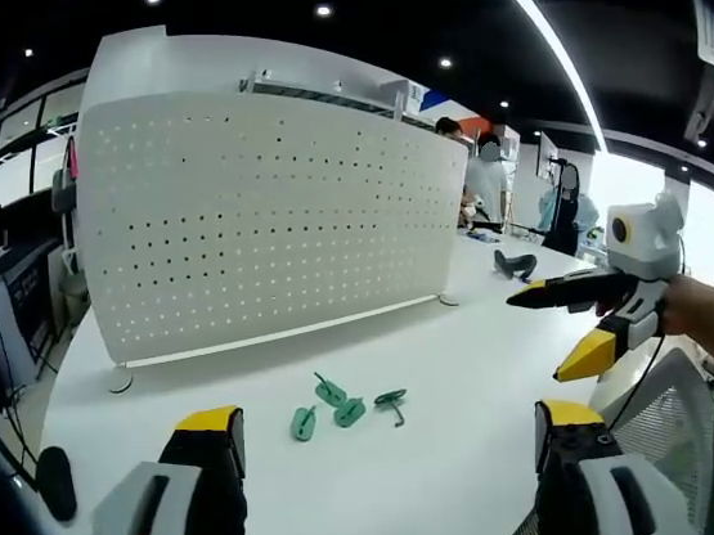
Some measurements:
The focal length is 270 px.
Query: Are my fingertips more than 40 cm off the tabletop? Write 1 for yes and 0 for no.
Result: 0
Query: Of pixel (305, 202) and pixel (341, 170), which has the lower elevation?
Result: pixel (305, 202)
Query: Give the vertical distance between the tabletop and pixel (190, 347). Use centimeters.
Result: 1.8
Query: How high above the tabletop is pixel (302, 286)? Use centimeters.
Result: 8.5
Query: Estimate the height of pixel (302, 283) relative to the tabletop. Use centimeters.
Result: 9.1
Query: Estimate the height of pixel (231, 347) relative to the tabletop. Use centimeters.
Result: 0.0
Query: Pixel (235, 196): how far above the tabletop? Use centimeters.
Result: 22.9
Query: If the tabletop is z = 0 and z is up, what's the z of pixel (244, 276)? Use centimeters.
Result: 11.5
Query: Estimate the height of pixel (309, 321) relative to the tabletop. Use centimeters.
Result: 1.7
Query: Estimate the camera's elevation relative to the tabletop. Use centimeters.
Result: 25.8
